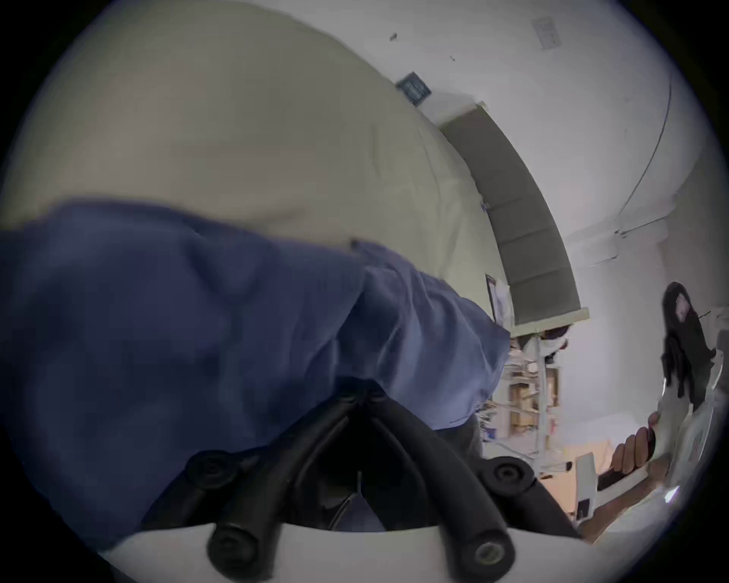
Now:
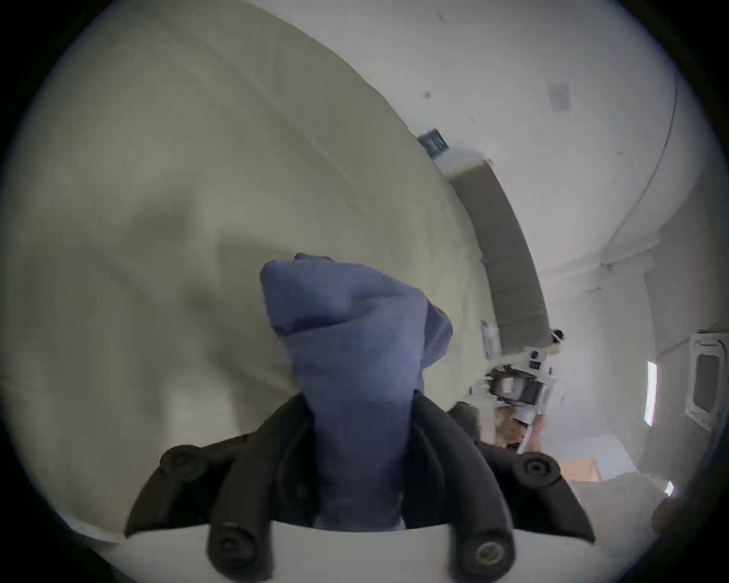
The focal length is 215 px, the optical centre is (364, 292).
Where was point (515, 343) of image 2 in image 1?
[530, 309]
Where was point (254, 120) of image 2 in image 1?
out of view
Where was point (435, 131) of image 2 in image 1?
[413, 74]
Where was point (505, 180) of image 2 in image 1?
[505, 130]
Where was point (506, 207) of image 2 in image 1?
[506, 148]
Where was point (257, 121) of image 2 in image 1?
out of view
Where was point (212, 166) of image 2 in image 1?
out of view
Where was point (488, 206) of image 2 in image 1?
[484, 148]
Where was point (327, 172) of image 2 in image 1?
out of view
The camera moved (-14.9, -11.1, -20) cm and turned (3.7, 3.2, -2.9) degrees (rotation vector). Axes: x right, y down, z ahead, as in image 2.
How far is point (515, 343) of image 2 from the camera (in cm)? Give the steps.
Same point in image 1: (530, 309)
Lens distortion: too large to triangulate
Estimated depth ≈ 86.1 cm
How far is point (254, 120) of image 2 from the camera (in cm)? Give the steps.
Same point in image 1: out of view, so can't triangulate
Estimated depth ≈ 15.3 cm
